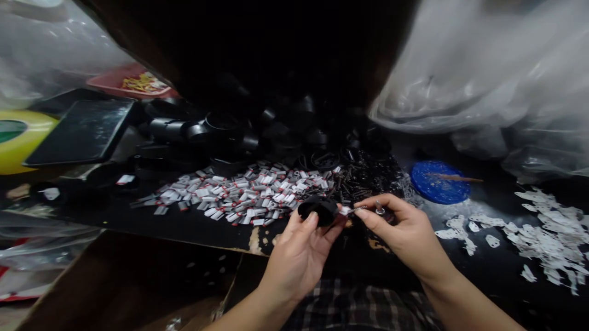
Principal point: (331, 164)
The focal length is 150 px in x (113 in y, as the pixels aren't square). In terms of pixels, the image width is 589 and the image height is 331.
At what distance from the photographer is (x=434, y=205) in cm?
29.1

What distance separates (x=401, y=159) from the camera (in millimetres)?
352

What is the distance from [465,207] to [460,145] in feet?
0.700

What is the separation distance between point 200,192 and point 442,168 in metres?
0.476

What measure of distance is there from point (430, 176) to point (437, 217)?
0.340ft

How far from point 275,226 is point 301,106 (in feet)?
0.919

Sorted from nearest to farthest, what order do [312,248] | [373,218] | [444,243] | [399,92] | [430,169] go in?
[373,218] < [312,248] < [444,243] < [399,92] < [430,169]

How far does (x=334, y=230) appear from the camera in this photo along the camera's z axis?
20.7 cm

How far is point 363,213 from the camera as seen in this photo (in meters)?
0.175

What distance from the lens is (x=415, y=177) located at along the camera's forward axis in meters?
0.314

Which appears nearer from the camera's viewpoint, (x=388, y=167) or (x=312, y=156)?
(x=312, y=156)

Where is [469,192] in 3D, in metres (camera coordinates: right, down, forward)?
(0.293, 0.079, 0.316)

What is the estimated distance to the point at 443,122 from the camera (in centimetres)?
28.5

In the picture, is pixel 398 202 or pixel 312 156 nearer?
pixel 398 202

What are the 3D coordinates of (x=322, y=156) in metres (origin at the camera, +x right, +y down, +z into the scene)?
(-0.016, -0.021, 0.263)

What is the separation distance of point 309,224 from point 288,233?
3.4cm

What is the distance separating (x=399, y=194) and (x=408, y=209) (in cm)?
12.1

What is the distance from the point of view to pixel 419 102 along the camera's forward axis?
11.93 inches

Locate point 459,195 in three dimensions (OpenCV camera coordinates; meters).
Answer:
(0.267, 0.087, 0.309)

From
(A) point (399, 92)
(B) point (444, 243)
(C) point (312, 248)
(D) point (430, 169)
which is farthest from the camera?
(D) point (430, 169)

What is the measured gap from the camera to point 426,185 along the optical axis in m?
0.301

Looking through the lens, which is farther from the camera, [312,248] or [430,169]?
[430,169]

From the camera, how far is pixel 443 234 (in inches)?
10.09
